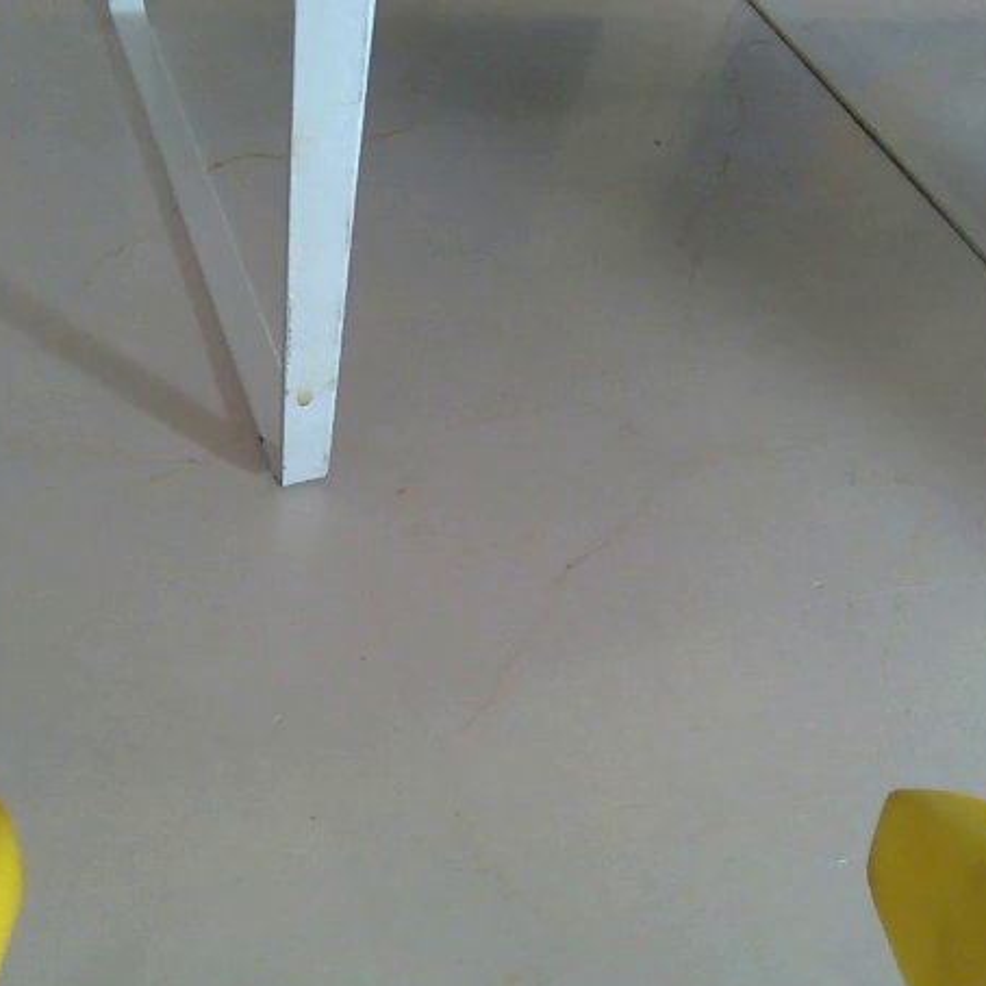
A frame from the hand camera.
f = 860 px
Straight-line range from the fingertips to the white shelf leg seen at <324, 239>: 10.0 centimetres.
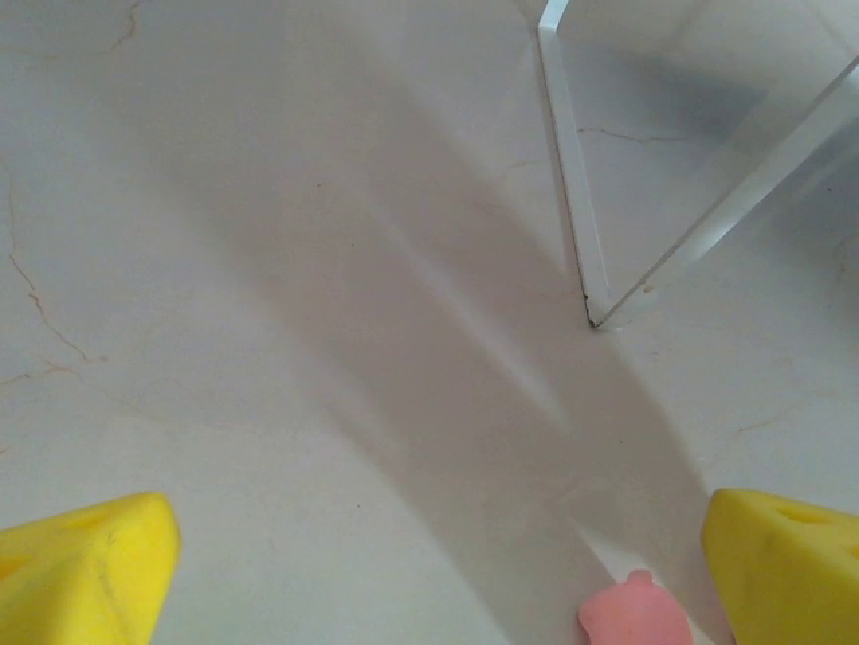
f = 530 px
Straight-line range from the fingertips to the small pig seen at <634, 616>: 9.0 centimetres.
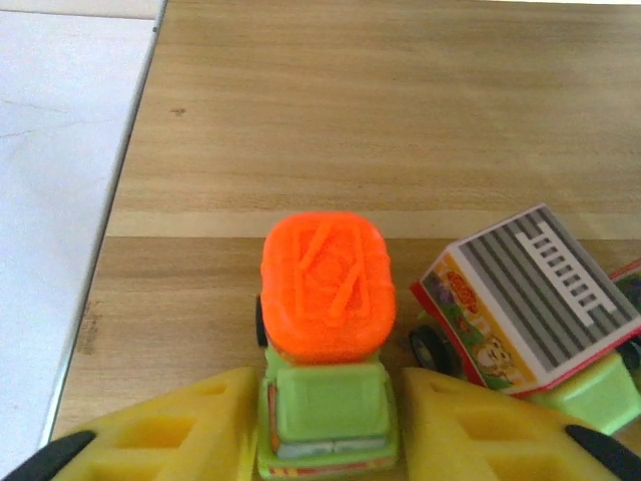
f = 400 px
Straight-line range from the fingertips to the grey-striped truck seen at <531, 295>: 4.9 centimetres.
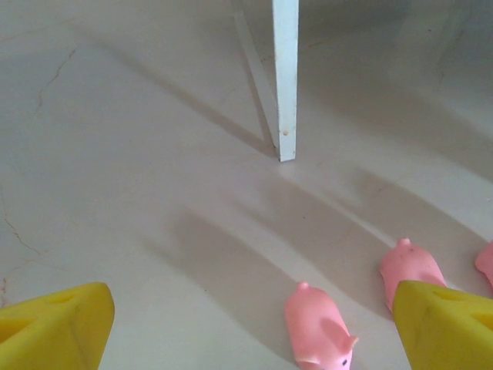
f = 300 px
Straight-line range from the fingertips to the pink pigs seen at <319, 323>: 7.4 centimetres.
